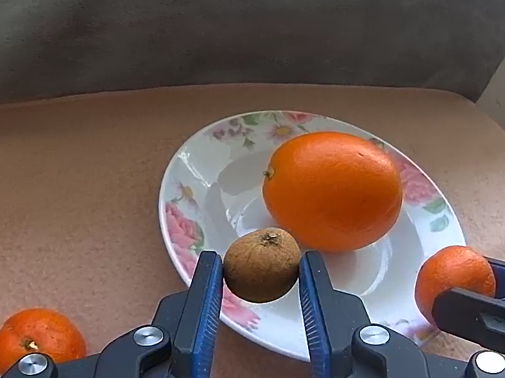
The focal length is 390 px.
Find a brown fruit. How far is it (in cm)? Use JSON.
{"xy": [263, 264], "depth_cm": 11.6}
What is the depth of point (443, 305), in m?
0.130
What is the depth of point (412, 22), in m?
0.325
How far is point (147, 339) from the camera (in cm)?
7.7
